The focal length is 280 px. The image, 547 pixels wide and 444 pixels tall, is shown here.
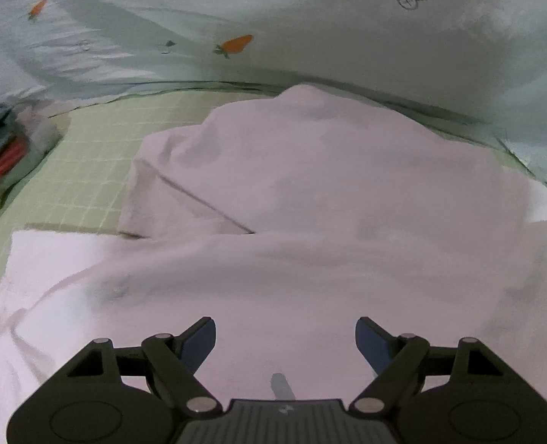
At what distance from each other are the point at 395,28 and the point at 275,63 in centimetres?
18.9

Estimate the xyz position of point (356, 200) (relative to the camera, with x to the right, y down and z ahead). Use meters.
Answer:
(0.097, -0.027, 0.325)

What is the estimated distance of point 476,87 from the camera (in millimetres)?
343

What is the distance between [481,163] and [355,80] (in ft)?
0.842

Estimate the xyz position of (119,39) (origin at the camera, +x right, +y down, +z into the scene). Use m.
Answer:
(-0.276, -0.334, 0.371)

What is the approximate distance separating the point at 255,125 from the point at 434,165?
269 mm

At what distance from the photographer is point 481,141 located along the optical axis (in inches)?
16.55

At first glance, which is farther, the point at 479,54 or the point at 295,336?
the point at 479,54

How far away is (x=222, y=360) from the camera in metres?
0.218

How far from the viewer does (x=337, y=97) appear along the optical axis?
409 mm

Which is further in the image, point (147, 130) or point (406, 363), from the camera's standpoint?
point (147, 130)

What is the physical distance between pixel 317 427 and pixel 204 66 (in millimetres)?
500

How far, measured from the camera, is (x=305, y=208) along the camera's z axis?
31.2cm

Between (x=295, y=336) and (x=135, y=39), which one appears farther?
(x=135, y=39)

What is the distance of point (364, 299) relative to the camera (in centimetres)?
25.3

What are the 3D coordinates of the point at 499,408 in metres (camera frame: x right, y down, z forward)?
(0.054, 0.043, 0.040)

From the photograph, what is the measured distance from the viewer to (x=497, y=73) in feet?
0.999

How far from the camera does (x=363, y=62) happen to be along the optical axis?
0.365 meters

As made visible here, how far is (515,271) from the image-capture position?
0.276 m

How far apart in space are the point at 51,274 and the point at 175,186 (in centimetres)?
19.3

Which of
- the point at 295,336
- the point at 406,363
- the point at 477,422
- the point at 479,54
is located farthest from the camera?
the point at 479,54

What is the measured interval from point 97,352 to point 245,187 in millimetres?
269

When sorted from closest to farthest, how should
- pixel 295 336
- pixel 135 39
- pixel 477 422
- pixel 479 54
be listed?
pixel 477 422 → pixel 295 336 → pixel 479 54 → pixel 135 39
